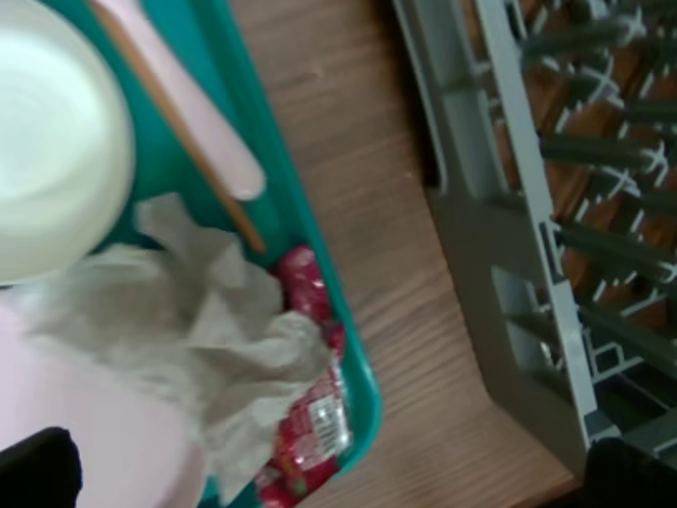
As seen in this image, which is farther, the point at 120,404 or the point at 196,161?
the point at 120,404

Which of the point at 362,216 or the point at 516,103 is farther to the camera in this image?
the point at 362,216

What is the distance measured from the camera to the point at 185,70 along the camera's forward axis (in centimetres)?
25.9

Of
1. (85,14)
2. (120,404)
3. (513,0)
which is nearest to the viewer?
(85,14)

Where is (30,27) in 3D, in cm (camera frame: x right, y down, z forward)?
(-12.8, -9.4, 22.4)

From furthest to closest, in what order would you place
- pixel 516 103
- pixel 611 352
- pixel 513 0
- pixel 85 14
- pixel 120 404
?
pixel 611 352, pixel 120 404, pixel 513 0, pixel 85 14, pixel 516 103

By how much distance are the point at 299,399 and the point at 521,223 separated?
149mm

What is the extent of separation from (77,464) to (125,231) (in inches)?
7.92

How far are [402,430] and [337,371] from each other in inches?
3.14

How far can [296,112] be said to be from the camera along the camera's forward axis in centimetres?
28.2

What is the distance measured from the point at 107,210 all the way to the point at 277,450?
15.2 centimetres

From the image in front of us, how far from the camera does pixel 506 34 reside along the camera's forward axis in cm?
18.9

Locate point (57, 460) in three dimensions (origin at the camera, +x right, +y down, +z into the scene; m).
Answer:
(-0.046, 0.034, 0.087)

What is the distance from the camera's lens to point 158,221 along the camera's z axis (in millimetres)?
267

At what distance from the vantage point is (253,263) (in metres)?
0.291

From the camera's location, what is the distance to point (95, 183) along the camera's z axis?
263 mm

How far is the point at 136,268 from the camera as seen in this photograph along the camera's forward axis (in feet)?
0.880

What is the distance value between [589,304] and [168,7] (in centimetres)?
27.3

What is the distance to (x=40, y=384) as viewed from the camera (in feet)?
0.940

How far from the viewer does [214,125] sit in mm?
265

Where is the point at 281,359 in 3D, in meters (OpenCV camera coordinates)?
(-0.028, 0.052, 0.263)

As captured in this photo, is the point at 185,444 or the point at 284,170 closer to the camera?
the point at 284,170

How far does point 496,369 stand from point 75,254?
0.234 meters
